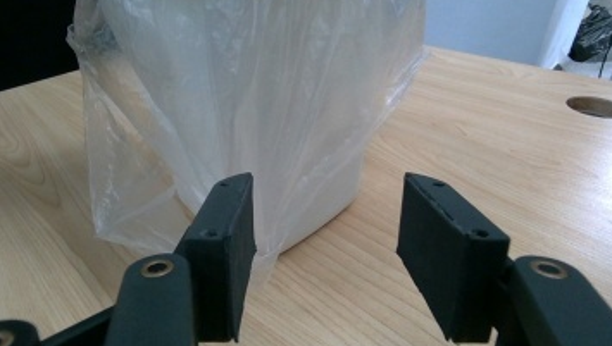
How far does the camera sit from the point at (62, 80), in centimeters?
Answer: 48.5 cm
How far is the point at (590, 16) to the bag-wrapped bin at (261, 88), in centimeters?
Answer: 260.6 cm
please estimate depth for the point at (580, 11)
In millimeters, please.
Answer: 1859 mm
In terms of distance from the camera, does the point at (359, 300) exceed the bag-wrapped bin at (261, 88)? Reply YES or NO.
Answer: YES
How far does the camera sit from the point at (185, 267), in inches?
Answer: 2.6 in
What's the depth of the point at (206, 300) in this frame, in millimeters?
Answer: 73 mm
